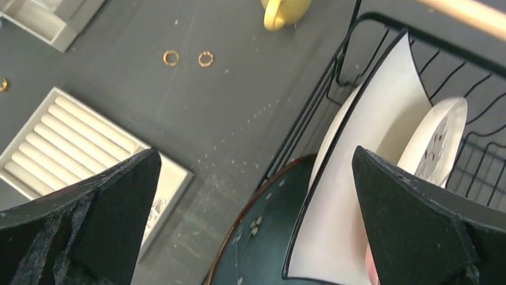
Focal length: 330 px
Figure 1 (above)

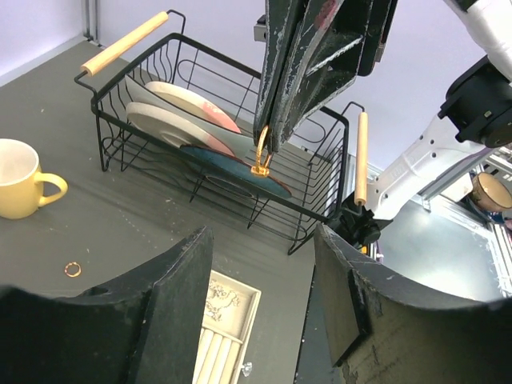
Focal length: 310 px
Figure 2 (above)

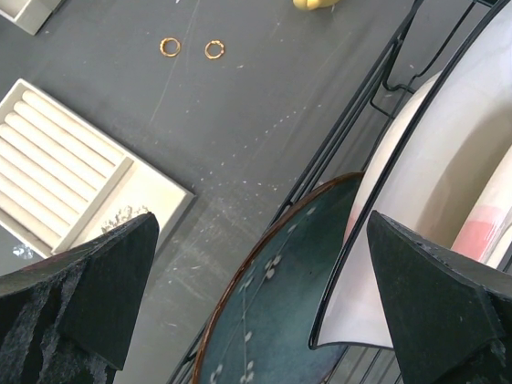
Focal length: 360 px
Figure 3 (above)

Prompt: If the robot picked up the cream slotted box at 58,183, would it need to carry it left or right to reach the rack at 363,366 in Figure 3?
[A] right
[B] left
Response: [A]

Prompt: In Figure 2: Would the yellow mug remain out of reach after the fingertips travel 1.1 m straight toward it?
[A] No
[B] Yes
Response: [A]

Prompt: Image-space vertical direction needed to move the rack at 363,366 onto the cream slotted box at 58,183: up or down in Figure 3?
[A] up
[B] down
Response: [A]

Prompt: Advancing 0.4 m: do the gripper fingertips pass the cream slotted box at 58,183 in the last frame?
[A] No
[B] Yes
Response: [B]

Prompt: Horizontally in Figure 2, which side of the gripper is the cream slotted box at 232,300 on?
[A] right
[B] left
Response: [B]

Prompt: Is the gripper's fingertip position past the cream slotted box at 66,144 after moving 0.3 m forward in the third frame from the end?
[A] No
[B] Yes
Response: [B]

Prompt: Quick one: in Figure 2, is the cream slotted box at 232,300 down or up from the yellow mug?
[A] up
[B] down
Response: [B]

